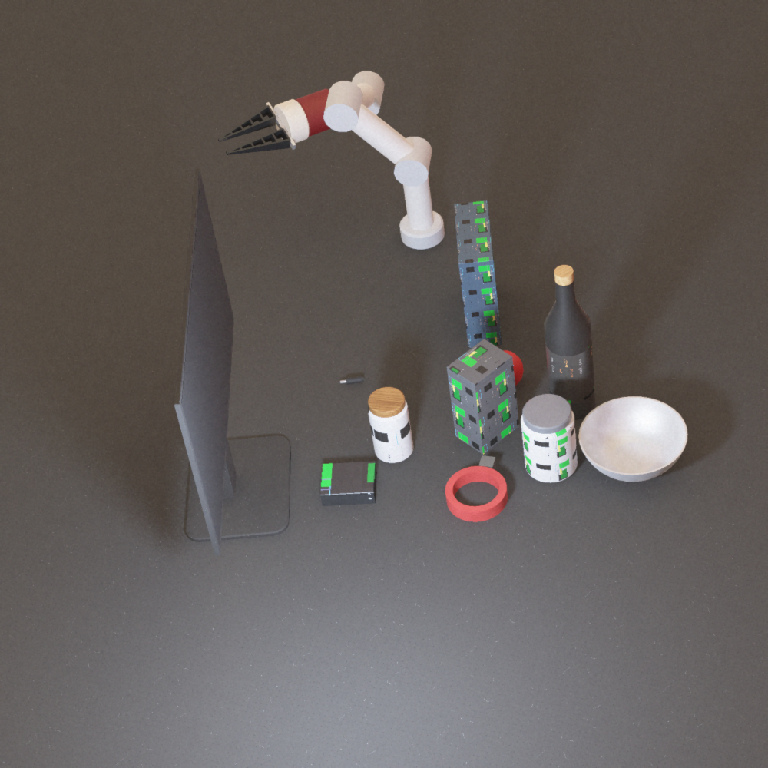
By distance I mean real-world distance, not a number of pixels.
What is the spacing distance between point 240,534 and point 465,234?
2.123 feet

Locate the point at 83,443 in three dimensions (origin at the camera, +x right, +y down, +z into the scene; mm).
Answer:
(-519, 103, 3415)

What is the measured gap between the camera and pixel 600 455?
3.240m

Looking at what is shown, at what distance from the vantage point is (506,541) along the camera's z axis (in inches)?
123.94

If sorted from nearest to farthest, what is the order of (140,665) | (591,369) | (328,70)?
(140,665)
(591,369)
(328,70)

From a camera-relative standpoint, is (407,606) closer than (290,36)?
Yes

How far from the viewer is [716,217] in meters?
3.643

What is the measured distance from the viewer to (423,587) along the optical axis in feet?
10.173

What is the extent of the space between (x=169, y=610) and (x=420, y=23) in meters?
1.607

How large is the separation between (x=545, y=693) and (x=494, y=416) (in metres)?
0.522

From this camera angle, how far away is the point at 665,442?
324.0 centimetres

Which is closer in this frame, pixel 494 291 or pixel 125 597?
pixel 125 597

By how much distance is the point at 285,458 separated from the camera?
3.319 meters

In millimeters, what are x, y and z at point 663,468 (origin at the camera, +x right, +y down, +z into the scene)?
(444, 134, 3142)

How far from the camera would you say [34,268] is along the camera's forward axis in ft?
12.356

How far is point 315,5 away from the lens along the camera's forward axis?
428.9 centimetres

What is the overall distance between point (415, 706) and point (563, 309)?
68.7 centimetres

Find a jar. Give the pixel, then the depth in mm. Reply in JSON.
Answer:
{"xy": [390, 425], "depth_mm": 3227}
